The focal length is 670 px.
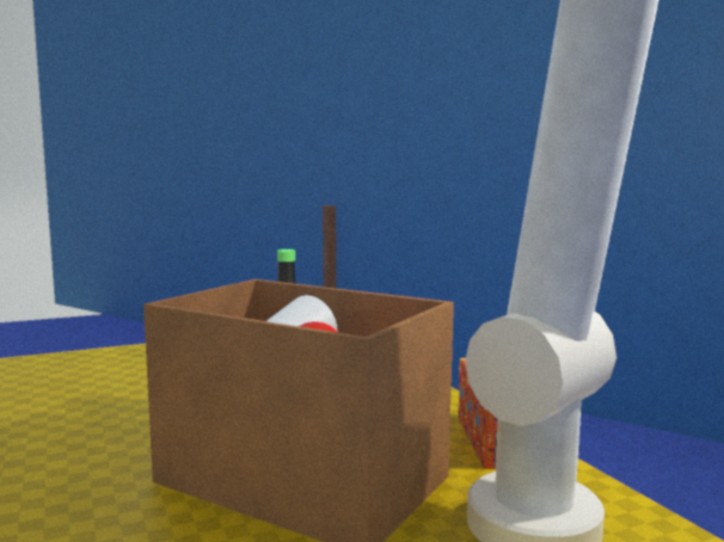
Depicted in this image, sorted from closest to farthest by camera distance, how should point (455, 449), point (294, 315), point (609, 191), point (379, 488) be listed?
point (609, 191), point (379, 488), point (294, 315), point (455, 449)

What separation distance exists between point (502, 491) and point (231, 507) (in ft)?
0.975

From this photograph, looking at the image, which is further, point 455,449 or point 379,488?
point 455,449

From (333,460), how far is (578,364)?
253mm

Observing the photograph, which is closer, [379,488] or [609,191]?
[609,191]

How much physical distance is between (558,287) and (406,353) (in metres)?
0.168

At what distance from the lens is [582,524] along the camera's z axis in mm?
647

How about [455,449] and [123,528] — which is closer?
[123,528]

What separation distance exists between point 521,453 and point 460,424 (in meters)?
0.332

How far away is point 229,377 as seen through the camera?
712mm

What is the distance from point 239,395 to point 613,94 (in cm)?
46.8

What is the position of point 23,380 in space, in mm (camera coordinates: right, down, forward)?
(-601, 194, 1176)

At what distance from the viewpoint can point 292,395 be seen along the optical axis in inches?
26.44

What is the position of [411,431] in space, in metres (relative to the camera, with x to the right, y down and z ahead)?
(0.053, 0.173, 0.715)

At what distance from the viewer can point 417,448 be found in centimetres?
73.2

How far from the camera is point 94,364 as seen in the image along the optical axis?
4.163 ft

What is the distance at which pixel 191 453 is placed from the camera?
75.8 cm

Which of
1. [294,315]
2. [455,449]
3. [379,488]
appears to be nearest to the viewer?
[379,488]

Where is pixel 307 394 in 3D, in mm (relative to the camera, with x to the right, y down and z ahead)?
(-54, 123, 661)

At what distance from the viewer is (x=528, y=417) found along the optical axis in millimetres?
629

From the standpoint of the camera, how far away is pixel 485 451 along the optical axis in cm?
83.7

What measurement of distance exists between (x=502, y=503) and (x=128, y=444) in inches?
20.28

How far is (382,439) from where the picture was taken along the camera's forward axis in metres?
0.658
